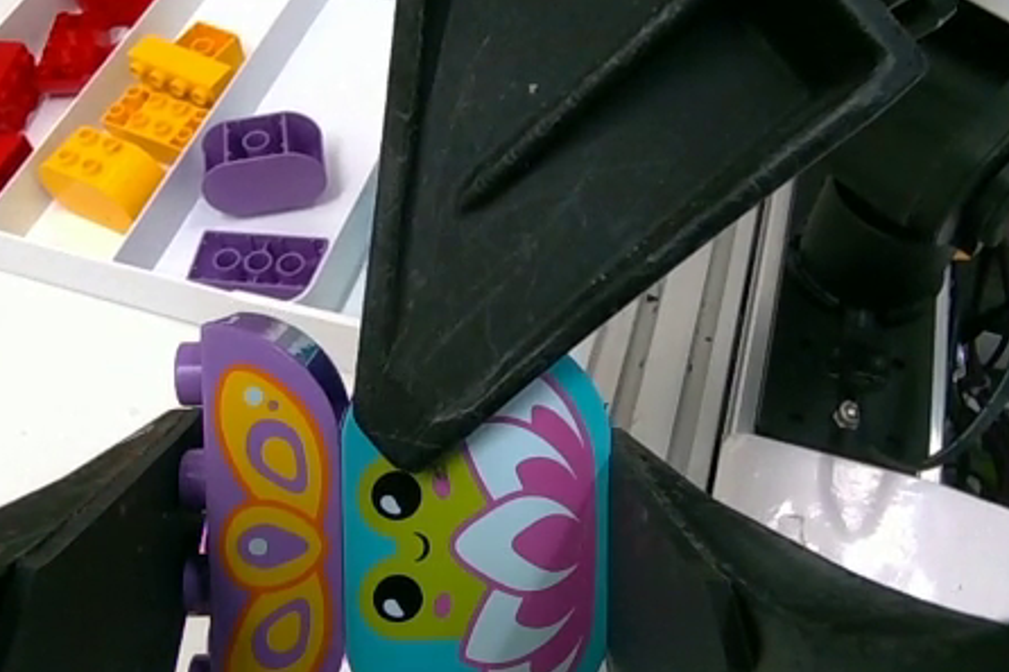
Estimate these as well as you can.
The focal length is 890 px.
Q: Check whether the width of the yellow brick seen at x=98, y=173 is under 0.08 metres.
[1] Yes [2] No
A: 1
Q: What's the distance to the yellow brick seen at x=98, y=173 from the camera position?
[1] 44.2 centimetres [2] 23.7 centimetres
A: 1
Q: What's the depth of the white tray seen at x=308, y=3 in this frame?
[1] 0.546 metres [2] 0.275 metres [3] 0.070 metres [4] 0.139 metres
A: 1
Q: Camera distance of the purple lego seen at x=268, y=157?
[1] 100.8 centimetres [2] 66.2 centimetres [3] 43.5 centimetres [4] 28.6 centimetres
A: 3
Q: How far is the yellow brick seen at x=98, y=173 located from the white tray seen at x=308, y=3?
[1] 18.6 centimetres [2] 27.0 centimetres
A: 1
